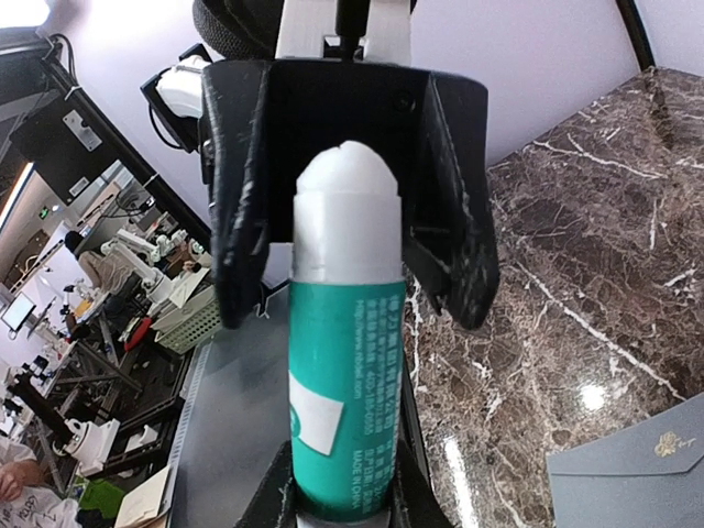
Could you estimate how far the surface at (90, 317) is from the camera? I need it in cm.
295.2 centimeters
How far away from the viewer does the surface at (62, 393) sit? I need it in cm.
240.7 centimeters
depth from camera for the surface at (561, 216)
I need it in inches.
17.6 inches
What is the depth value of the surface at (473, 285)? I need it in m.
0.090 meters
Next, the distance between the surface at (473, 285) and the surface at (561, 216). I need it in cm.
44.9 centimeters
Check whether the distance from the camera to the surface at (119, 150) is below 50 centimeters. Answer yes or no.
no
